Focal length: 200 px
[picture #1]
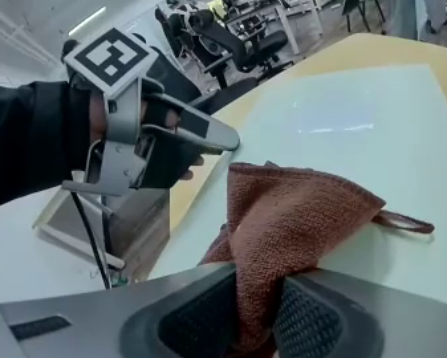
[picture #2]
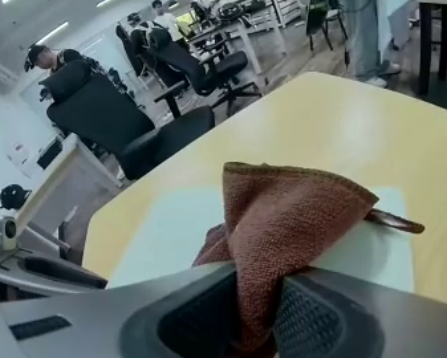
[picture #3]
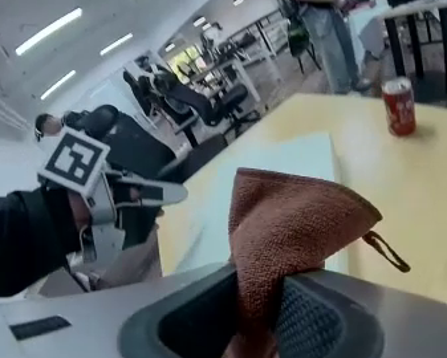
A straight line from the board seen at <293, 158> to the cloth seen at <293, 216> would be 245 mm long.
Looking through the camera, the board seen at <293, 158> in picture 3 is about 314 mm away.
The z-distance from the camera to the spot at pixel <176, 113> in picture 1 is 197 mm.
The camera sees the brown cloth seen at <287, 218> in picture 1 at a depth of 88 mm.
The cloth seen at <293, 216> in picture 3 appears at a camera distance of 88 mm.
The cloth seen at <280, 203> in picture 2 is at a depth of 95 mm.
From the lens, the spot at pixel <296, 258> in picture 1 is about 83 mm away.
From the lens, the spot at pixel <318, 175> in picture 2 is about 95 mm away.
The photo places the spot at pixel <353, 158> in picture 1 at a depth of 139 mm.
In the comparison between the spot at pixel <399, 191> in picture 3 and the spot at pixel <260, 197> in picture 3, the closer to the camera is the spot at pixel <260, 197> in picture 3.
